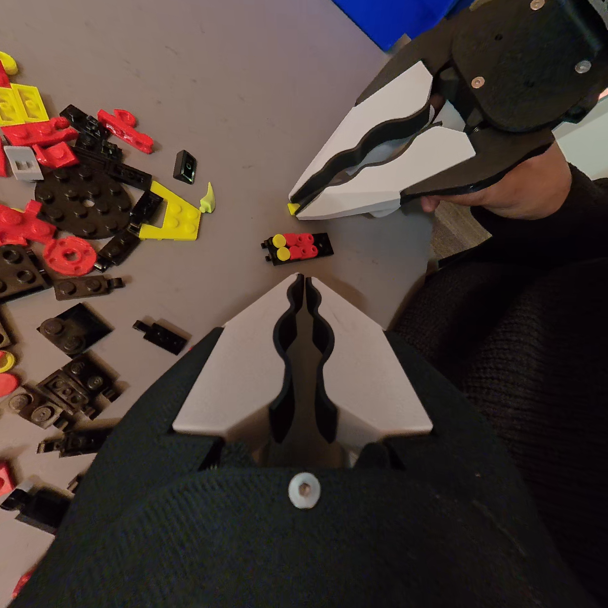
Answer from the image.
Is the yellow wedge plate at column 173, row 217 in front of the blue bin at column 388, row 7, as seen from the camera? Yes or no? Yes.
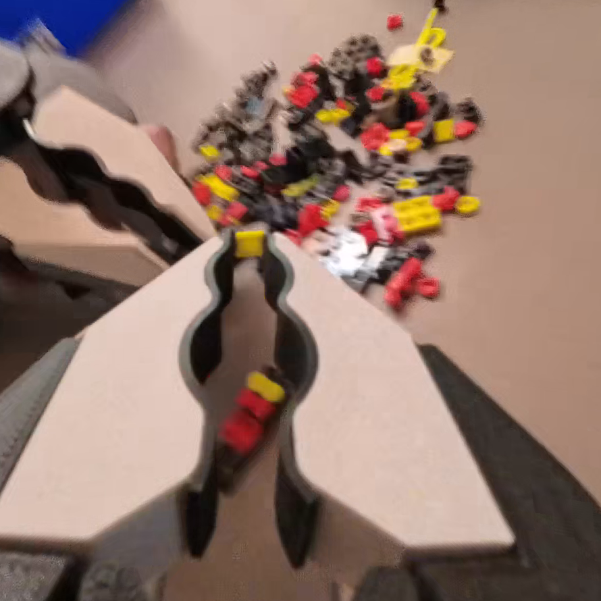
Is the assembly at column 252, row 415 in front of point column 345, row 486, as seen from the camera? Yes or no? No.
